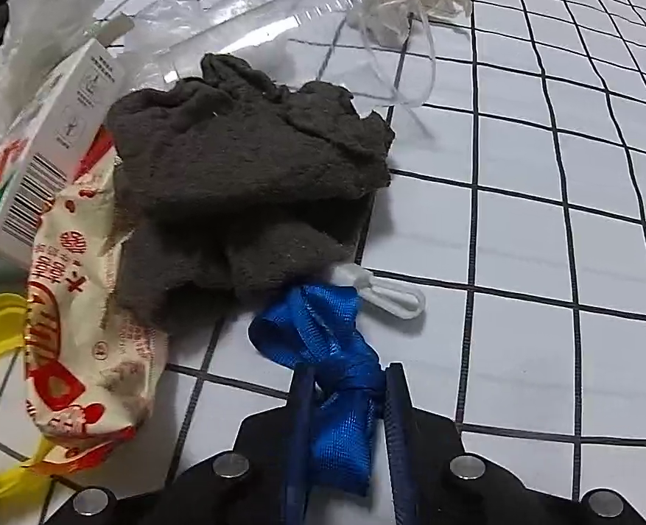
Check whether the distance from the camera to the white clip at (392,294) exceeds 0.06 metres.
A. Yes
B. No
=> A
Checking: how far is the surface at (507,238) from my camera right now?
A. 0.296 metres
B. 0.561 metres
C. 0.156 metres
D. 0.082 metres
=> C
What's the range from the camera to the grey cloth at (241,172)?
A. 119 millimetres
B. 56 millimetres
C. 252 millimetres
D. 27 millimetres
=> A
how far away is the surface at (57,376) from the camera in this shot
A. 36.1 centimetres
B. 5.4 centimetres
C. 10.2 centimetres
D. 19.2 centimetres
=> C
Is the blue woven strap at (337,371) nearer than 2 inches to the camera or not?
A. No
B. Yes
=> A
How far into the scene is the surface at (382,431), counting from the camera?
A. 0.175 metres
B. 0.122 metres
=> B
